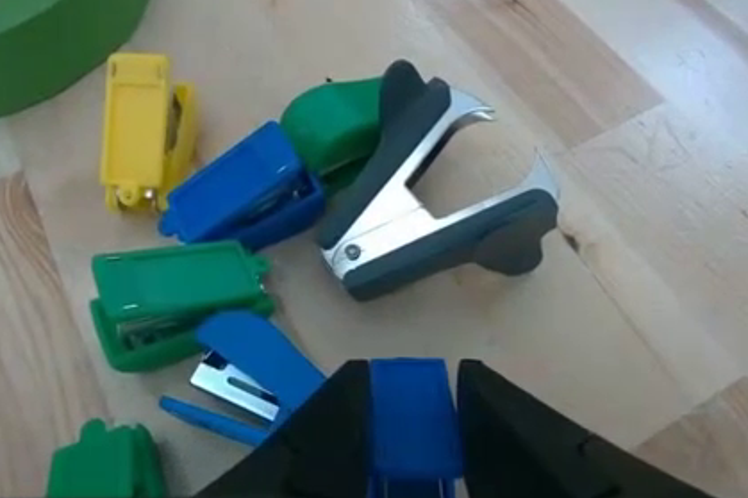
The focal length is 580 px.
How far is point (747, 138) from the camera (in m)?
0.17
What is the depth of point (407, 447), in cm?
9.6
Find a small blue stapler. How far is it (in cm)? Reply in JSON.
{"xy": [252, 199], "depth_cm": 13.5}
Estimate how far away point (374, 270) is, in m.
0.14
